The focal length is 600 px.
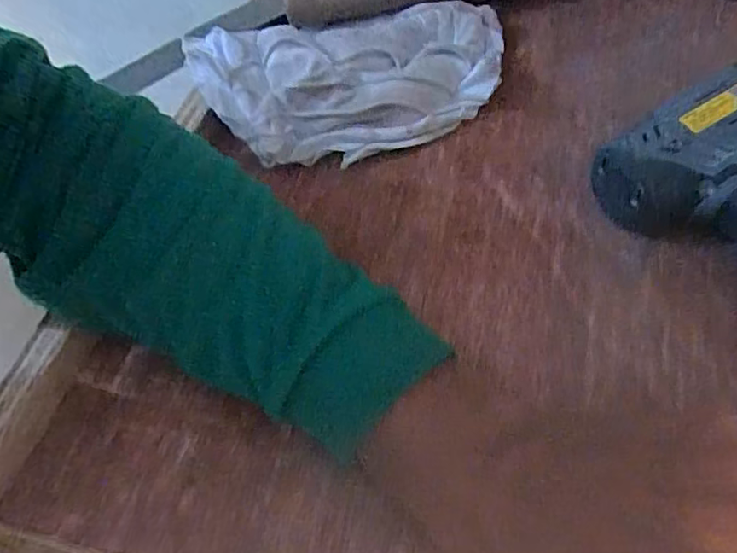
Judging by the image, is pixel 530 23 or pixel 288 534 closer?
pixel 288 534

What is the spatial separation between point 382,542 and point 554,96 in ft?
0.940

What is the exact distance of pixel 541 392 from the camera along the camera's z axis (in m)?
0.266

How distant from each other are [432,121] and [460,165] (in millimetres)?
34

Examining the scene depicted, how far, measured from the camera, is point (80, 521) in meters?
0.278

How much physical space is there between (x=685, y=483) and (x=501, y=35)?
1.010 ft

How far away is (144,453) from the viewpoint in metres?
0.291

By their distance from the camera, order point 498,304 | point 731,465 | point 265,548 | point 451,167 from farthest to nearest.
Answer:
point 451,167
point 498,304
point 265,548
point 731,465

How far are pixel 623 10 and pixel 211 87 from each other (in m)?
0.282

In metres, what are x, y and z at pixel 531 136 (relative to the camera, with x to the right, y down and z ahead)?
(0.101, -0.085, 0.355)

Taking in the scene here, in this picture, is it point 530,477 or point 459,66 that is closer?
point 530,477

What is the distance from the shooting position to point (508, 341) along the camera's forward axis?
0.283 m

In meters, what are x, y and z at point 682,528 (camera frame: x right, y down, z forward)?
(0.094, 0.075, 0.168)

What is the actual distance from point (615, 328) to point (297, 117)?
0.212 metres

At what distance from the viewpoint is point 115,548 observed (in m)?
0.269

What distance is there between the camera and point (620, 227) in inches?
11.86

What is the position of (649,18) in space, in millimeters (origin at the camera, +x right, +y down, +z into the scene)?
(199, -182, 399)

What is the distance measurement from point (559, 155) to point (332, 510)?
9.03 inches

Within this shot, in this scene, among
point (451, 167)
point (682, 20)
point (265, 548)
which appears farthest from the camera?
point (682, 20)

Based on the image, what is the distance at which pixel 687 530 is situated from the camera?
6.57 inches

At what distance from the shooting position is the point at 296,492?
0.265m

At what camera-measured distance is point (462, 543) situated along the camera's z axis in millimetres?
208

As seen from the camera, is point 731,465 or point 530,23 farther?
point 530,23
